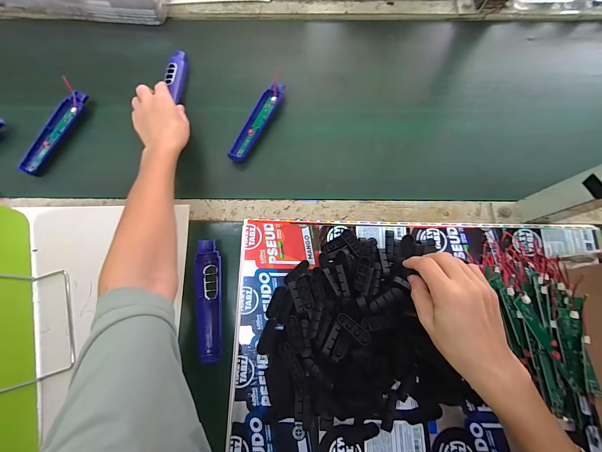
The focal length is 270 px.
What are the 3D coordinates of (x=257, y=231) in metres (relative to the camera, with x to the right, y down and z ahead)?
(-0.068, 0.009, 0.427)

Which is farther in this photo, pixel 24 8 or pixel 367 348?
pixel 24 8

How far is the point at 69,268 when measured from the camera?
0.428 m

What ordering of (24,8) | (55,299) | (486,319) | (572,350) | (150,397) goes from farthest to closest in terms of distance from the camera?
(24,8) > (55,299) > (572,350) > (486,319) > (150,397)

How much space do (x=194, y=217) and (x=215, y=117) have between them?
202mm

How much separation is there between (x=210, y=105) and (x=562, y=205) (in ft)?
1.933

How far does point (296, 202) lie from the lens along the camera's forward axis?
45.9cm

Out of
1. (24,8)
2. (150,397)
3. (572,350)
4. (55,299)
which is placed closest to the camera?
(150,397)

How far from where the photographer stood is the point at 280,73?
1.687 feet

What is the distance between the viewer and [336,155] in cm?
50.5

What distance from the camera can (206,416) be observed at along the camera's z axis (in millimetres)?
377

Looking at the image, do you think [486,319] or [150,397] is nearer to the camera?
[150,397]

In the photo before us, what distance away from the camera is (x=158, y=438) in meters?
0.225

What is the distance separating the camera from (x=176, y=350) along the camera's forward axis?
28.4cm

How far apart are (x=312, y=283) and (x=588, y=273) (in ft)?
1.765

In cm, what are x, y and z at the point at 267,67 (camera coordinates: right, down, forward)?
(-6.4, -30.6, 52.4)

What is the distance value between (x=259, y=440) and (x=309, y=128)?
486 mm

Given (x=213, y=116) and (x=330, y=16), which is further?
(x=330, y=16)

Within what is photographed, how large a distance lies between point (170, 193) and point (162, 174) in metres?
0.027

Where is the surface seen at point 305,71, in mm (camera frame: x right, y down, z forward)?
(9, -292, 514)

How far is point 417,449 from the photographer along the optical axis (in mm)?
354

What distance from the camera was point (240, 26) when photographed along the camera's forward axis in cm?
56.2

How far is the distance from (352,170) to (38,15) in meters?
0.712
